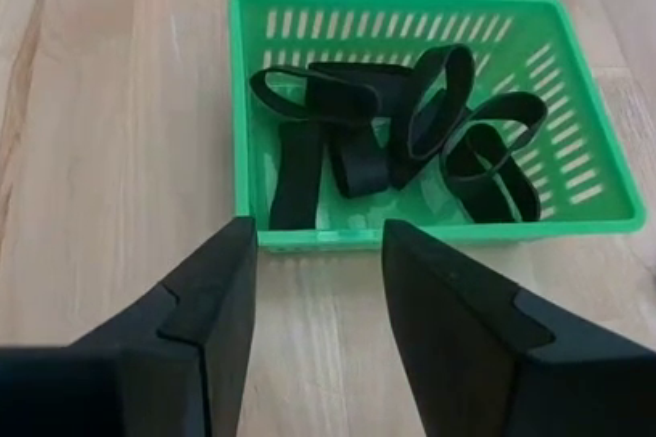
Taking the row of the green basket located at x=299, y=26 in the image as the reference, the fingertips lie below it.
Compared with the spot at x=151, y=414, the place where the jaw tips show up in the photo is higher.
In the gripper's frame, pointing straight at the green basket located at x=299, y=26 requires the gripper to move up.
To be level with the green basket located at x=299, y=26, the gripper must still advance 14.5 cm.
